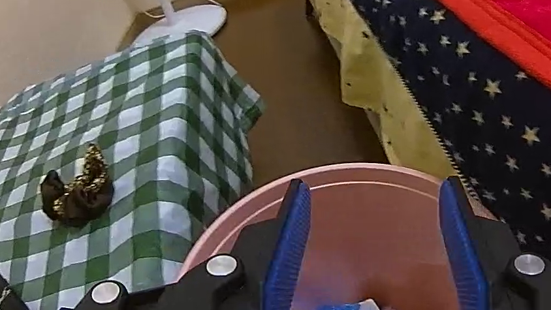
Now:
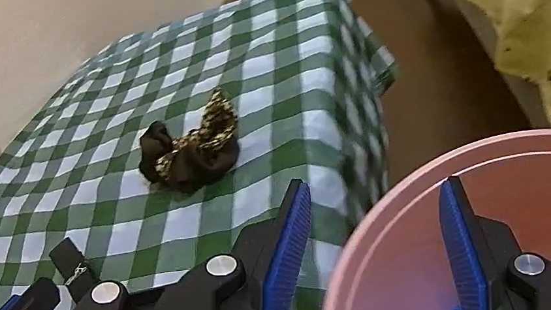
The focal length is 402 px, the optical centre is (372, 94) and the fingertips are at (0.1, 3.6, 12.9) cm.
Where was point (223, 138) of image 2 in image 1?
[99, 182]
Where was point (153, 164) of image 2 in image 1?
[52, 205]
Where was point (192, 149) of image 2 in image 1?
[77, 192]
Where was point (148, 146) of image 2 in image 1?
[46, 191]
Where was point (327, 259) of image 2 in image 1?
[171, 273]
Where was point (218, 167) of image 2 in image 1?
[98, 205]
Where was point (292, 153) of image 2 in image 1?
[148, 192]
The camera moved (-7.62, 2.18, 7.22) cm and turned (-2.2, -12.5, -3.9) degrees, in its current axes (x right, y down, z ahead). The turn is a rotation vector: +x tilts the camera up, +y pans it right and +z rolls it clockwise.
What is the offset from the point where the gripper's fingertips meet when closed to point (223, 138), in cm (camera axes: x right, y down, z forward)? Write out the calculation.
In image 1: (99, 182)
Lens distortion: too large to triangulate
Depth by eye ≈ 28.1 cm
Right of the camera ≈ -11.0 cm
Down from the camera ≈ 3.2 cm
From the fingertips = (right, down, depth) - fingertips = (-11.0, 3.2, 28.1) - (0.1, 3.6, 12.9) = (-11.1, -0.4, 15.2) cm
Would closing now pinch that exact spot? no
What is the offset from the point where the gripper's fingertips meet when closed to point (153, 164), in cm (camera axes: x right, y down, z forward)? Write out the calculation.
In image 1: (52, 205)
Lens distortion: too large to triangulate
Depth by eye ≈ 27.9 cm
Right of the camera ≈ -17.2 cm
Down from the camera ≈ 5.5 cm
From the fingertips = (right, down, depth) - fingertips = (-17.2, 5.5, 27.9) - (0.1, 3.6, 12.9) = (-17.3, 1.9, 15.0) cm
Would closing now pinch that exact spot? no
